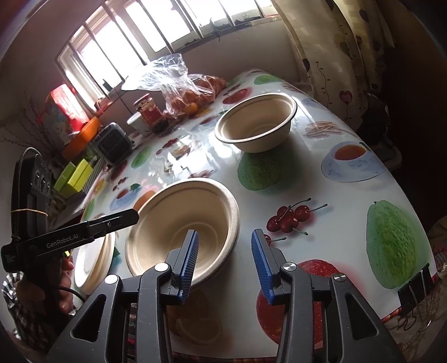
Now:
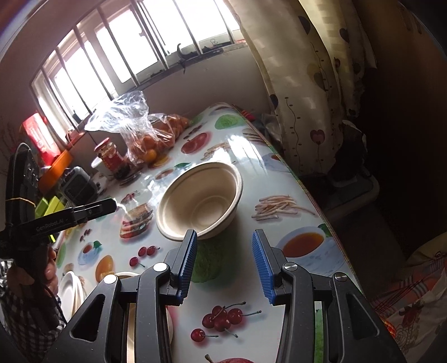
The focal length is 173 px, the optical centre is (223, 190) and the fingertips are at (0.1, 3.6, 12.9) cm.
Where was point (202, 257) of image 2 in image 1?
[260, 169]
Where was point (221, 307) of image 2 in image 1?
[287, 207]
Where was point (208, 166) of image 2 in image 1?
[260, 98]
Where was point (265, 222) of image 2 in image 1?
[315, 137]
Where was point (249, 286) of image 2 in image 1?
[311, 184]
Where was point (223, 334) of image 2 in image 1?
[291, 235]
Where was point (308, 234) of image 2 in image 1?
[352, 145]
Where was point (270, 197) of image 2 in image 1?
[316, 122]
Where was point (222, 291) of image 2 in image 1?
[285, 193]
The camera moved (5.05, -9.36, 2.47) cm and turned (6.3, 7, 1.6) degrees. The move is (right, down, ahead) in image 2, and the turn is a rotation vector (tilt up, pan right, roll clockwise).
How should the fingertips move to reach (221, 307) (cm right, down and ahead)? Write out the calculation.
In image 1: (287, 207)
Lens distortion: too large to triangulate
Depth by eye ≈ 16.0 cm
Right of the camera ≈ -0.1 cm
Down from the camera ≈ 13.1 cm
Offset = (right, down, depth) - fingertips = (-0.1, 13.1, 16.0) - (0.1, 3.6, 12.9) = (-0.2, 9.5, 3.1) cm
Between the fingers? no
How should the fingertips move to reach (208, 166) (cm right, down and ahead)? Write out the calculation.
In image 1: (260, 98)
Lens distortion: too large to triangulate
Depth by eye ≈ 26.3 cm
Right of the camera = (x - centre x) * depth / focal length = (208 - 223) * 26.3 / 173 = -2.3 cm
Down from the camera = (y - centre y) * depth / focal length = (166 - 190) * 26.3 / 173 = -3.6 cm
Offset = (right, down, depth) - fingertips = (-2.3, -3.6, 26.3) - (0.1, 3.6, 12.9) = (-2.4, -7.2, 13.4) cm
Between the fingers? no
